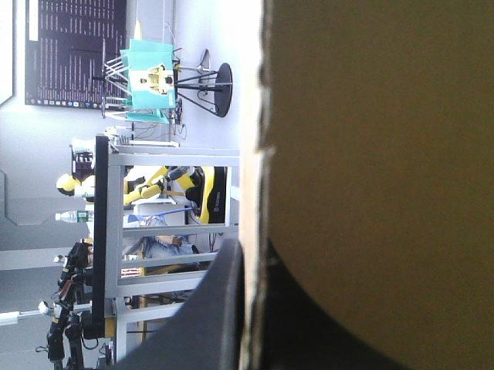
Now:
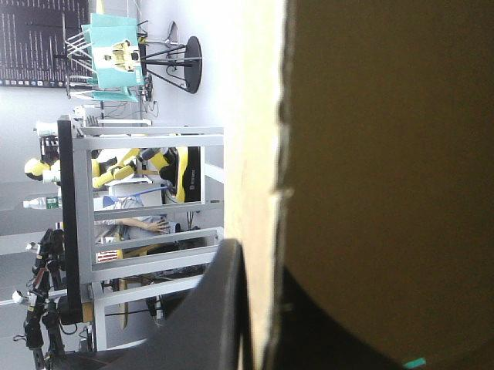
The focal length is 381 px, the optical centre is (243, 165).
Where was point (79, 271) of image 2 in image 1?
[104, 285]
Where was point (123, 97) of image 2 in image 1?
[155, 119]
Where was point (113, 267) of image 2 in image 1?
[136, 283]
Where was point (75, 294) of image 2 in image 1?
[99, 308]
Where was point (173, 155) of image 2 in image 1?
[199, 176]
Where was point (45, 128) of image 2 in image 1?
[80, 145]
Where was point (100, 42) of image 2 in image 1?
[137, 66]
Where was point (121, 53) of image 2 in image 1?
[156, 77]
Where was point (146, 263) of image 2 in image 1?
[167, 281]
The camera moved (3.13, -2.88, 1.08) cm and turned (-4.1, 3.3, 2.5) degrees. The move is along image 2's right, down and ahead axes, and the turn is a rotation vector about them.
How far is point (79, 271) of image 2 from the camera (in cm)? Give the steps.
In image 1: (104, 285)
Lens distortion: small
With the camera's turn undone = (104, 285) rotated by (4.1, -3.3, -2.5) degrees = (87, 264)
Disparity in x = 87 - 79 = 8 px, too small to triangulate
Depth by eye ~ 176.8 cm
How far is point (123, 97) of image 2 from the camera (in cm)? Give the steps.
In image 1: (155, 119)
Lens distortion: small
With the camera's turn undone = (155, 119) rotated by (4.1, -3.3, -2.5) degrees = (128, 95)
Disparity in x = 128 - 123 = 5 px, too small to triangulate
Depth by eye ~ 350.7 cm
